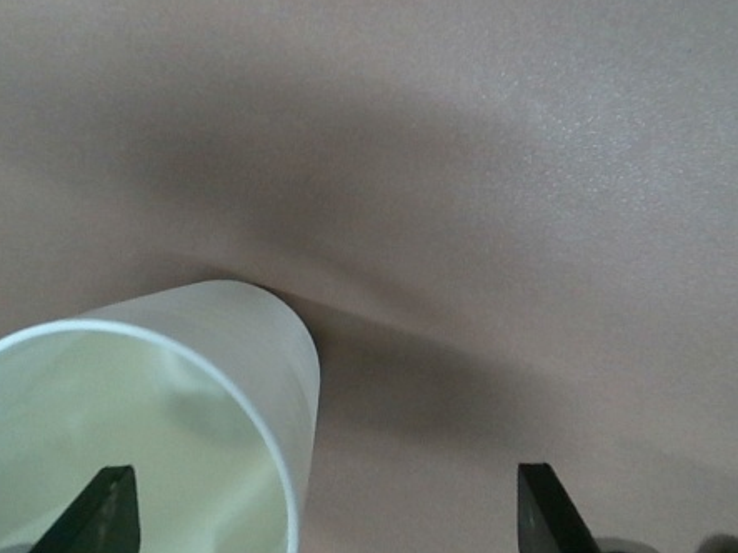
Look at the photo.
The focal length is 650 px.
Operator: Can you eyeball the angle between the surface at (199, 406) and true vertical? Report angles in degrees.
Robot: 87
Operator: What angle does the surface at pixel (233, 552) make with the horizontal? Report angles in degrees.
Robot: 89
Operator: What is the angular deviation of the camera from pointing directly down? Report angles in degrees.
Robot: 13
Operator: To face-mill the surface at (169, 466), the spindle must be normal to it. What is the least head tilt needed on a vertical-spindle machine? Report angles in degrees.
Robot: 89
